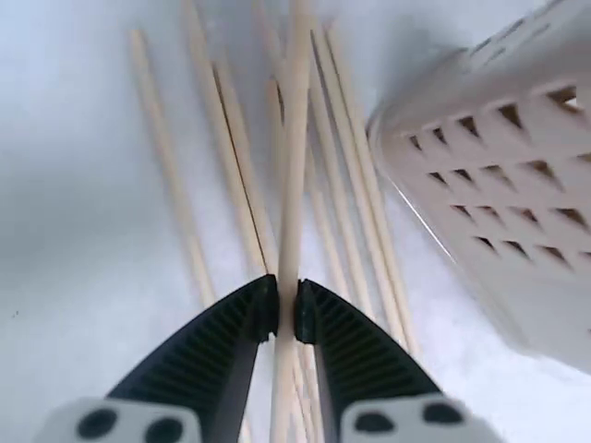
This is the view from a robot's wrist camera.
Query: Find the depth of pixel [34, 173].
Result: 6.4 in.
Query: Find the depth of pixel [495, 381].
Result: 8.7 in.
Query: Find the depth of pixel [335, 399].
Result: 3.3 in.
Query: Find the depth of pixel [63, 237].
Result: 6.6 in.
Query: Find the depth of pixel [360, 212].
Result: 7.8 in.
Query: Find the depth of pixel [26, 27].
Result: 6.3 in.
